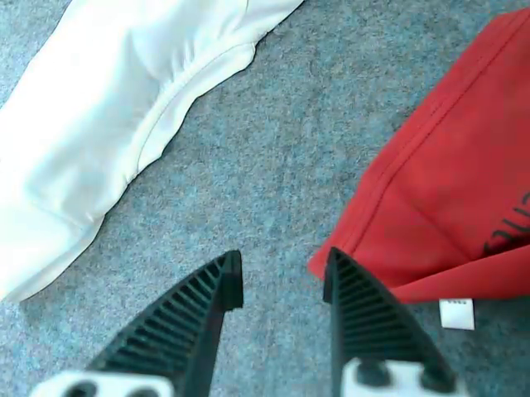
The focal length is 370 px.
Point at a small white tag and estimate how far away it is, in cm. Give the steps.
Pixel: (457, 316)
Endpoints: (457, 299), (457, 328)
Size in pixels = 328 - 299 = 29 px
Physical size ≈ 1.6 cm
Distance from the camera = focal length * physical size / size in pixels = 370 * 1.6 / 29 = 20.4 cm
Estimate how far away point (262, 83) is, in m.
0.279
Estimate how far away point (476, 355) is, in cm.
19.8
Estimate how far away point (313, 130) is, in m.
0.257
